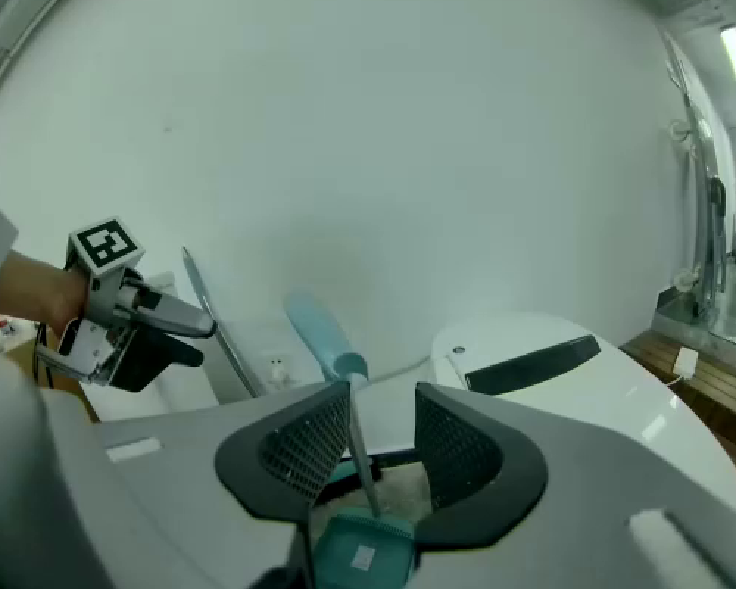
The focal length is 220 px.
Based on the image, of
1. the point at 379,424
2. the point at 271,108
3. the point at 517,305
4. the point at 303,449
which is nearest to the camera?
the point at 303,449

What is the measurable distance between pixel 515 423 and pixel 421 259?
412mm

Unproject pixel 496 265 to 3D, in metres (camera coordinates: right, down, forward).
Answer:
(0.300, -0.064, 0.463)

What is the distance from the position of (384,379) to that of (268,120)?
2.061 feet

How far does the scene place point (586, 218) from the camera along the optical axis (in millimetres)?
439

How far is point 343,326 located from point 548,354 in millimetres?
398

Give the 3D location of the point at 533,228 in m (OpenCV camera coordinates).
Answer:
(0.403, -0.156, 0.442)

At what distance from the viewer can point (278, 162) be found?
378 millimetres

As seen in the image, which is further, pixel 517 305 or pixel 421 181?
pixel 517 305

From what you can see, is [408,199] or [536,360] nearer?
[536,360]

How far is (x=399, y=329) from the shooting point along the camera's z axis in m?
0.494

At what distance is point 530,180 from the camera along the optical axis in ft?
1.339

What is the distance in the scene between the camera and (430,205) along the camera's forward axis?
16.50 inches

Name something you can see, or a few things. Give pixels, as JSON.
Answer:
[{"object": "pan", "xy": [354, 563]}, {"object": "grip", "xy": [317, 336]}]

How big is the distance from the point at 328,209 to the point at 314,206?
3.0cm

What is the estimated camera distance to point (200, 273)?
43.2 cm

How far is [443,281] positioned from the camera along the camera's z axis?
0.468m

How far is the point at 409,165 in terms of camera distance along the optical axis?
15.50 inches
